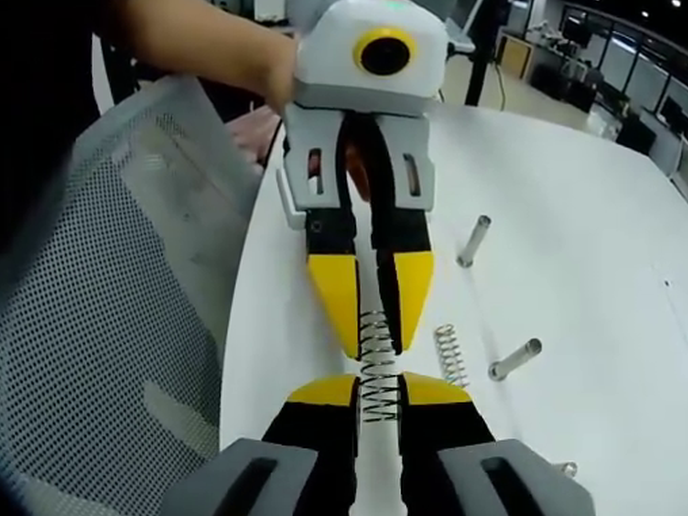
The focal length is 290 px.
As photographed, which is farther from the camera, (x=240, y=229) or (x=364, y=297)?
(x=240, y=229)

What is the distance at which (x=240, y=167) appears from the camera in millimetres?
314

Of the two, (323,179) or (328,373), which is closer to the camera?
(323,179)

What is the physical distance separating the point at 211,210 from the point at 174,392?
0.174 metres

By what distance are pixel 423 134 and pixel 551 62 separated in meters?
5.585

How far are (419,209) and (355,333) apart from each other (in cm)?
6.8

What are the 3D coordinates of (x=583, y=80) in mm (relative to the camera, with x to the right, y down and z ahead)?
(4081, -3115, 2941)

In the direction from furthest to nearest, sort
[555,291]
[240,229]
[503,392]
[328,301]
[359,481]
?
[240,229] → [555,291] → [503,392] → [359,481] → [328,301]

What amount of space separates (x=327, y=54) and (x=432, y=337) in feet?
0.668

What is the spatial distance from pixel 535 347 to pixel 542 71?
558.5cm

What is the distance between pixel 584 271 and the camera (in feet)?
0.815

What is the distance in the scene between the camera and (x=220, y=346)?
0.773ft

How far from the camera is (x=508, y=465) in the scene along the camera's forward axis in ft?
0.143

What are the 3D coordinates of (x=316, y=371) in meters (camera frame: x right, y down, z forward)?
(-0.021, 0.083, 0.198)

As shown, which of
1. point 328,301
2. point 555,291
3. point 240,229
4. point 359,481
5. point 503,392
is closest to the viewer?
point 328,301

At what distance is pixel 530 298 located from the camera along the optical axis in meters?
0.231

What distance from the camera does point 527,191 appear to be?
335 mm

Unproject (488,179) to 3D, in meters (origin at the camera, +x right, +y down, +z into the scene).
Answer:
(0.196, -0.108, 0.348)

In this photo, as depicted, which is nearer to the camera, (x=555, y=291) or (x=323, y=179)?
(x=323, y=179)

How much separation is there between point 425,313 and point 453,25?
0.587 m

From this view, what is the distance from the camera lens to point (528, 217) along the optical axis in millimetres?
302

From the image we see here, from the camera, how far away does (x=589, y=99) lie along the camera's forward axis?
3.050 m

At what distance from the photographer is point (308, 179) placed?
13.4 centimetres
